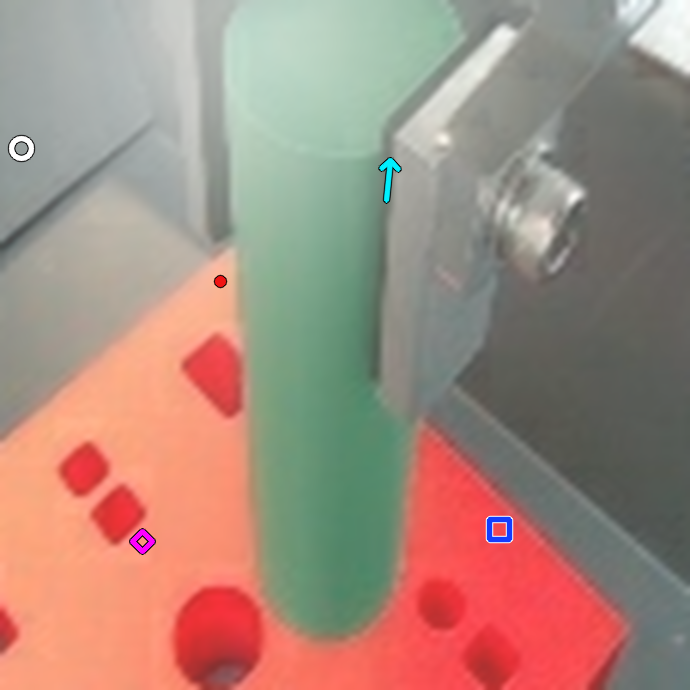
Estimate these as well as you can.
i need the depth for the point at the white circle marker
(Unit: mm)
547
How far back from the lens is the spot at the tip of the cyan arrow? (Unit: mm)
117
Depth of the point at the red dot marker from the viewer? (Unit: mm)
455
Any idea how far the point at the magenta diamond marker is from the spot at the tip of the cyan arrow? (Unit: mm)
286
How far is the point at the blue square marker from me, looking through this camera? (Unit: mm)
387
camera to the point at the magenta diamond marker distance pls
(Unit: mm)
378
